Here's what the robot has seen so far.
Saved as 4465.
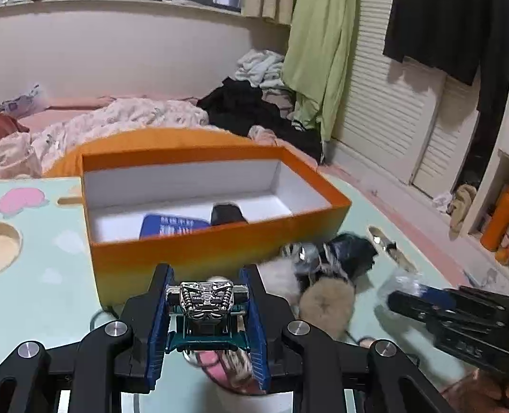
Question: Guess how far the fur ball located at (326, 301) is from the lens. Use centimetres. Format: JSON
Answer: {"estimate_cm": 20.3}

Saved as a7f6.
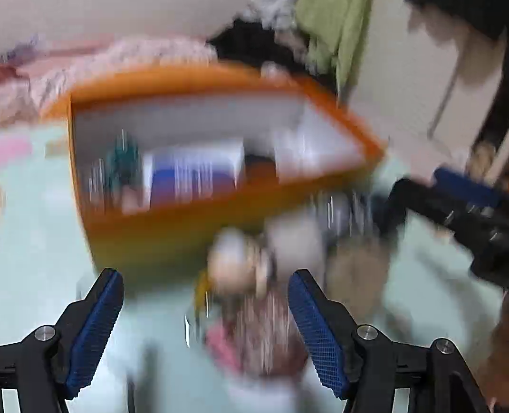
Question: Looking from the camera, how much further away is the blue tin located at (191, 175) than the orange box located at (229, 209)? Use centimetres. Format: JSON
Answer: {"estimate_cm": 5.2}

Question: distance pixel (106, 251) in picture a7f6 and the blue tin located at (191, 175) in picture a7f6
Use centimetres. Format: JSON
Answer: {"estimate_cm": 9.4}

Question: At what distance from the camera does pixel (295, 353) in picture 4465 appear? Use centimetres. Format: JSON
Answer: {"estimate_cm": 7.3}

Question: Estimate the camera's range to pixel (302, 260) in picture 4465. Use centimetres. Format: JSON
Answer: {"estimate_cm": 23.1}

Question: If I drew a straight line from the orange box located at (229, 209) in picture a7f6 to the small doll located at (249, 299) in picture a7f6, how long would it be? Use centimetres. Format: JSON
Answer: {"estimate_cm": 5.2}

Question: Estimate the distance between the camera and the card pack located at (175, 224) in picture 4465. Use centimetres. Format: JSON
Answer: {"estimate_cm": 25.9}

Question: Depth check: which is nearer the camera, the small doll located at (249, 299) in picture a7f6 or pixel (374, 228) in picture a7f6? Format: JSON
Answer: {"estimate": "small doll located at (249, 299) in picture a7f6"}

